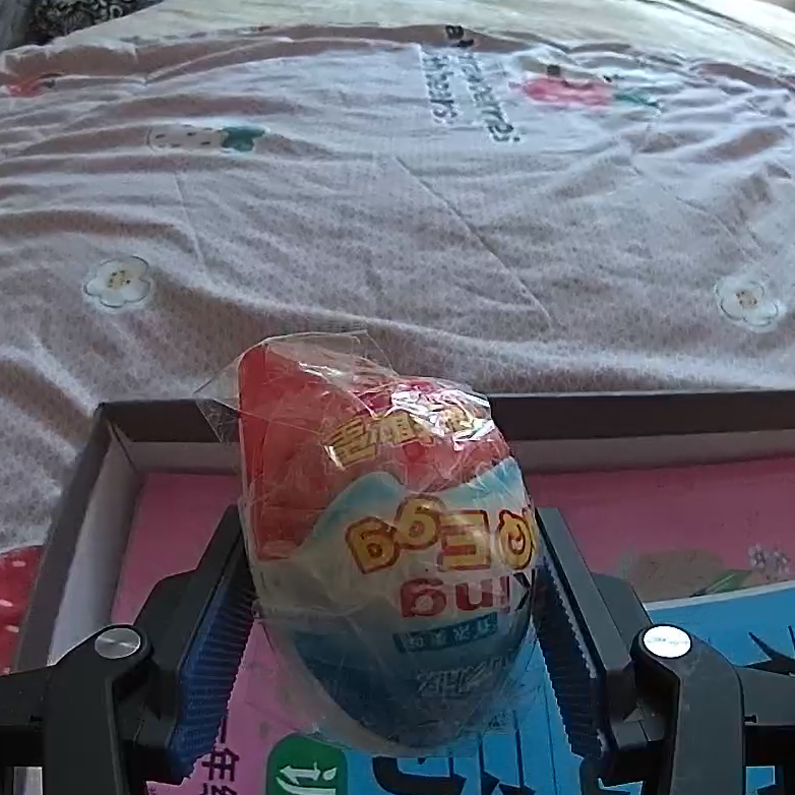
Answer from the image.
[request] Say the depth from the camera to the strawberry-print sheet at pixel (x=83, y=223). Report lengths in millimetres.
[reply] The strawberry-print sheet at pixel (x=83, y=223) lies at roughly 283 millimetres from the camera.
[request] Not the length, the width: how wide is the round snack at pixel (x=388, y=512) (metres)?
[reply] The width of the round snack at pixel (x=388, y=512) is 0.046 metres.
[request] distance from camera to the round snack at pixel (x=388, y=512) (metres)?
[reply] From the lens, the round snack at pixel (x=388, y=512) is about 0.089 metres away.
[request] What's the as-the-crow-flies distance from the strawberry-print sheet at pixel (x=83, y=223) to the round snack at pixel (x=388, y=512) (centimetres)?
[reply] As the crow flies, the strawberry-print sheet at pixel (x=83, y=223) to the round snack at pixel (x=388, y=512) is 26.6 centimetres.
